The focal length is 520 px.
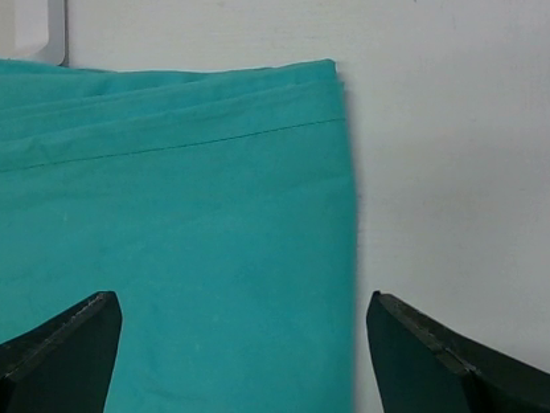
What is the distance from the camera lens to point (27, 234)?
337 mm

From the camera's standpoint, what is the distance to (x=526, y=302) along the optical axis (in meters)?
0.301

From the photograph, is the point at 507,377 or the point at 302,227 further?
the point at 302,227

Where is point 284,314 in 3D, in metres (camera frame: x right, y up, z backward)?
(0.006, -0.064, -0.309)

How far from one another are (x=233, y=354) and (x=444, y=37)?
23.4cm

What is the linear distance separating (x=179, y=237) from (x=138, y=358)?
8.0 cm

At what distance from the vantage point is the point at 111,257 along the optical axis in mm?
329

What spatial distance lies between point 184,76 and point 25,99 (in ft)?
0.353

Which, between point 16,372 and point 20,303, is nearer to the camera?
point 16,372

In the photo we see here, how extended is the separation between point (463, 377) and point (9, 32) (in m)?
0.410

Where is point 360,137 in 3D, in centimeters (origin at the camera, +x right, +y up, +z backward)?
(5.3, 4.3, -33.1)

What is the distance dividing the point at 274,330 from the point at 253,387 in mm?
36

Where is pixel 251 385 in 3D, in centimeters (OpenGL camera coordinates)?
(-1.4, -10.7, -30.6)

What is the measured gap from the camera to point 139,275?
1.066 ft

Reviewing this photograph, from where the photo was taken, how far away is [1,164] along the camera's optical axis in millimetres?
338

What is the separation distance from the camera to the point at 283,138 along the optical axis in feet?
1.060

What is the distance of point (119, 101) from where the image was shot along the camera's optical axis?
1.091 ft

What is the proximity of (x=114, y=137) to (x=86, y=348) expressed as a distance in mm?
237

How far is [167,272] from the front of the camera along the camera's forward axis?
323mm

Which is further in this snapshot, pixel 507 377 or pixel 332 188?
pixel 332 188

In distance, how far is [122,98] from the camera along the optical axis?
332 millimetres
